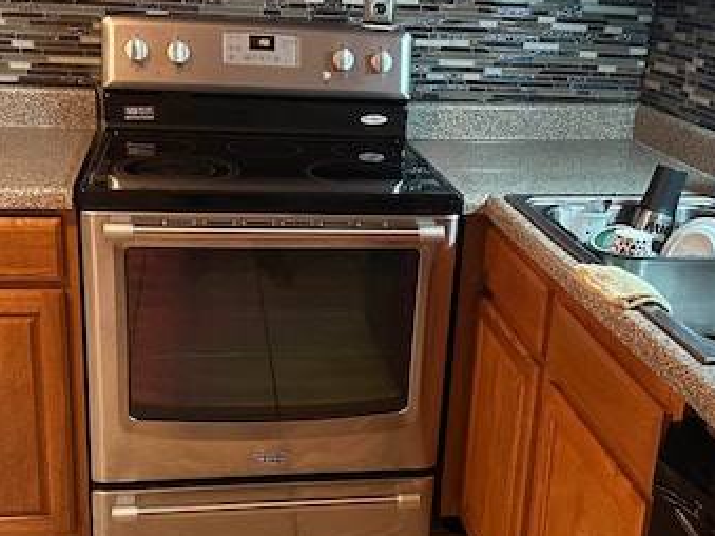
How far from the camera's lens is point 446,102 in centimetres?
252

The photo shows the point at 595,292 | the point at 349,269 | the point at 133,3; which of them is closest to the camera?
the point at 595,292

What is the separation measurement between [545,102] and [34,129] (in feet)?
4.13

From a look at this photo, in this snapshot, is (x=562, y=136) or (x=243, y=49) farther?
(x=562, y=136)

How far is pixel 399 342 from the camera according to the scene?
2008 millimetres

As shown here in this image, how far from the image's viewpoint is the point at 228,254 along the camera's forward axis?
187 centimetres

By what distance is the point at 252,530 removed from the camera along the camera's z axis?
6.86 ft

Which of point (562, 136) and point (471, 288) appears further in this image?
point (562, 136)

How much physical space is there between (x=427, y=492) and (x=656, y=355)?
38.4 inches

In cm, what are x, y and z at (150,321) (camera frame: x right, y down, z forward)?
(-39, 10, 191)

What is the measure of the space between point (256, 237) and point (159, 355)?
0.31m

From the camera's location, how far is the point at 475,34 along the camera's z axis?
2494 mm

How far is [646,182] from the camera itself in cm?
216

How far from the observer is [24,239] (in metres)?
1.86

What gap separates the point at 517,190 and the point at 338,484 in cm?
72

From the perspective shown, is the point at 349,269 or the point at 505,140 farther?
the point at 505,140

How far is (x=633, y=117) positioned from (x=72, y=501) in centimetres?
168

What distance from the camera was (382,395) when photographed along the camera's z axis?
2044 mm

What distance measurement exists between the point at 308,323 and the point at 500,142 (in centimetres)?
86

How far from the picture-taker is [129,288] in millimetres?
1869

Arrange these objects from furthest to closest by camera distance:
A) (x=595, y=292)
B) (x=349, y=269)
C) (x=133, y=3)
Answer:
(x=133, y=3) → (x=349, y=269) → (x=595, y=292)

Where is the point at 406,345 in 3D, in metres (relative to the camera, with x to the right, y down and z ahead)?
(0.10, 0.16, 2.01)

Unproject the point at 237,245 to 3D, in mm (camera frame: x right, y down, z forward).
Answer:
(-224, -41, 1862)
